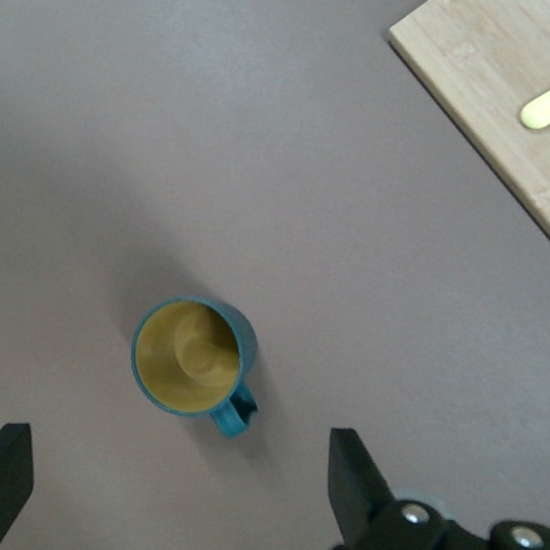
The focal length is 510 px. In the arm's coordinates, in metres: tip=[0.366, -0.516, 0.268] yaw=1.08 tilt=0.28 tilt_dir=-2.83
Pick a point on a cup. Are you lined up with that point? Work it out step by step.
Cup: at (191, 358)
Where the gripper would land: (269, 368)
Offset right in the image ~ -0.066 m
Offset up in the image ~ 0.010 m
Image right, in the arm's axes = (cos(yaw), sin(yaw)) = (cos(1.08), sin(1.08)) = (0.471, 0.882)
Image up, in the arm's axes = (-sin(yaw), cos(yaw)) = (-0.882, 0.471)
Move = offset right * image right + offset up * image up = -0.066 * (0.471, 0.882) + 0.010 * (-0.882, 0.471) = (-0.040, -0.054) m
New position = tip + move = (0.366, -0.516) + (-0.040, -0.054) = (0.326, -0.570) m
Length of the move = sqrt((-0.040)**2 + (-0.054)**2) = 0.067 m
Lined up (within 0.02 m)? 0.067 >= 0.02, so no
